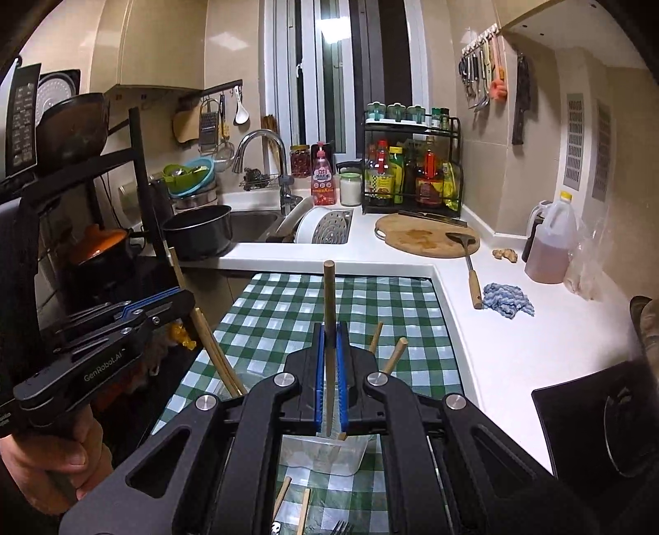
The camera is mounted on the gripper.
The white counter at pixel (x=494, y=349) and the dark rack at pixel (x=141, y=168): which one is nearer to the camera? white counter
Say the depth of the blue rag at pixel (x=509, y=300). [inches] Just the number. 16.4
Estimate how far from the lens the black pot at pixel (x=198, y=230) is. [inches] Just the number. 23.6
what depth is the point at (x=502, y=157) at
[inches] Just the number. 21.7
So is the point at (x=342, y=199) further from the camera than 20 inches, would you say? yes
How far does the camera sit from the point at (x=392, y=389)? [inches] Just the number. 2.9
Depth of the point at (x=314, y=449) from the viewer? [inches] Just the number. 8.3
